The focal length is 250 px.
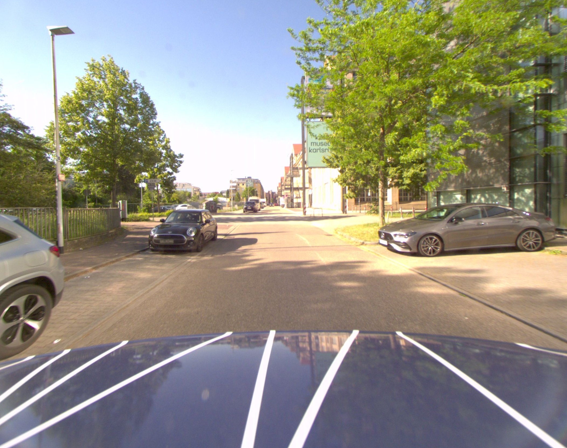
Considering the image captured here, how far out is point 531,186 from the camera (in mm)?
9520

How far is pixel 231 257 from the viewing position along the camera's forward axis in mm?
7992

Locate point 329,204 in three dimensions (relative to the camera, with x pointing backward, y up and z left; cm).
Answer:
(-4191, 342, -758)

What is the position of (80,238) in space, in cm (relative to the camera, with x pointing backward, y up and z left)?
(-868, -51, 744)

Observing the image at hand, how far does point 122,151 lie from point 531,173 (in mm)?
25343

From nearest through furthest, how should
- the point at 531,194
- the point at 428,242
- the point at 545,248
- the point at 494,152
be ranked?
1. the point at 428,242
2. the point at 545,248
3. the point at 531,194
4. the point at 494,152

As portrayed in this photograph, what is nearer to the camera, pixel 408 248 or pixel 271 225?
pixel 408 248

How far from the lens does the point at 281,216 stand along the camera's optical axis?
2623cm

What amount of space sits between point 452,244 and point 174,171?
28.3 metres

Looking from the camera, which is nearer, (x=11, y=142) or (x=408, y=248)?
(x=408, y=248)

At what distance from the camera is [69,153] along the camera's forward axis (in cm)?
1674

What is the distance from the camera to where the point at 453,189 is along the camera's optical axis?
43.6 ft

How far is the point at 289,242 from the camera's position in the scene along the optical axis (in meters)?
10.6

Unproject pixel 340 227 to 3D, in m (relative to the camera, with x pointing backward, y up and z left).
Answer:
(-15.37, -0.20, -3.44)

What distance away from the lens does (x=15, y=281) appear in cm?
255

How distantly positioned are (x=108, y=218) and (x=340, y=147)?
11513mm

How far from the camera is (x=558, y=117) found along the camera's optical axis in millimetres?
6989

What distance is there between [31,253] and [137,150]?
19.6 m

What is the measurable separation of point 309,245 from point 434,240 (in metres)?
4.25

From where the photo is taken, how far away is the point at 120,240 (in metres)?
11.0

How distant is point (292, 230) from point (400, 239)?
8091 millimetres

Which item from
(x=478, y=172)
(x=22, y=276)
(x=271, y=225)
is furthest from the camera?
(x=271, y=225)

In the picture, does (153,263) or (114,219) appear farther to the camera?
(114,219)
